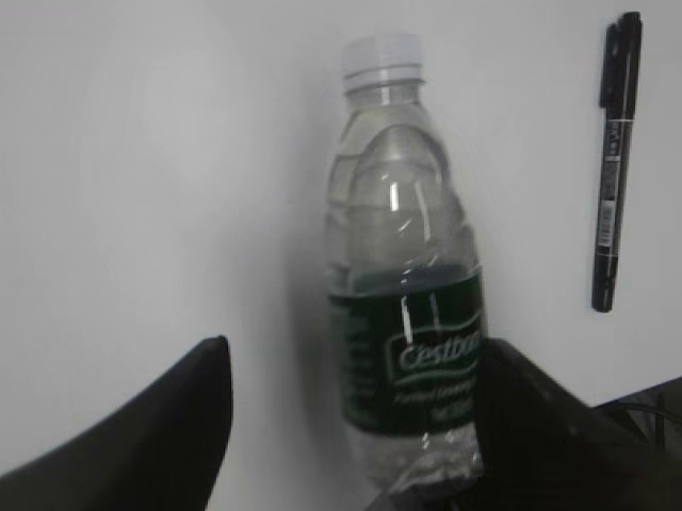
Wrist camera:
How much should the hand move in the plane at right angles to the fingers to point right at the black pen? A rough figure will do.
right by 124 mm, then up by 71 mm
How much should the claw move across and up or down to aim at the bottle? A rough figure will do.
right by 20 mm, then down by 52 mm
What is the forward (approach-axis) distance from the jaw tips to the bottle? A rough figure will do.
54 mm
